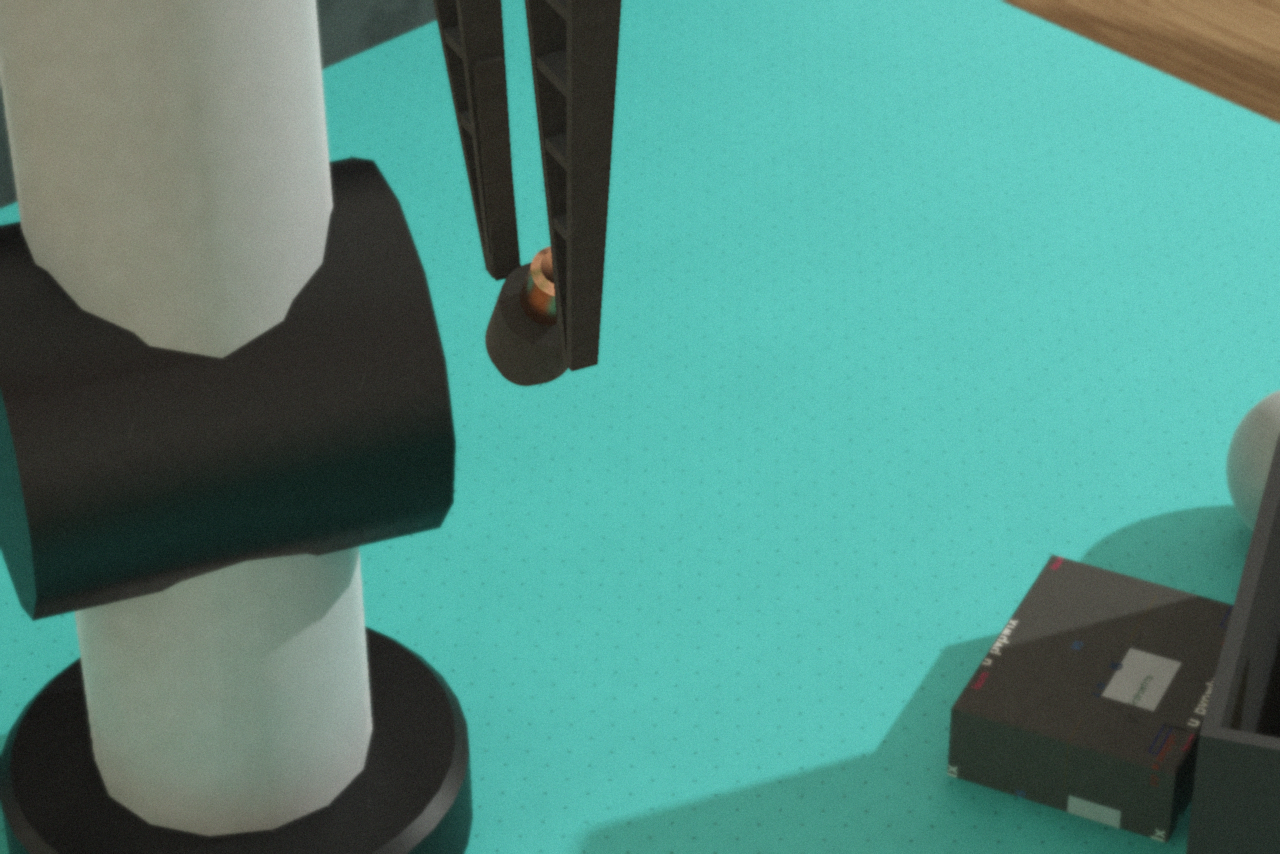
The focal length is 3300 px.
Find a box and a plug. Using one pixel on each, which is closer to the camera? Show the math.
Box: pixel (1094, 698), depth ≈ 101.3 cm
Plug: pixel (526, 325), depth ≈ 55.4 cm
Comparison: 55.4 < 101.3
Closer to the camera: plug
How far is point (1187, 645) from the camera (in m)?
1.034
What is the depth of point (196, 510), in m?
0.872
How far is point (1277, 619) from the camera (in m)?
0.945
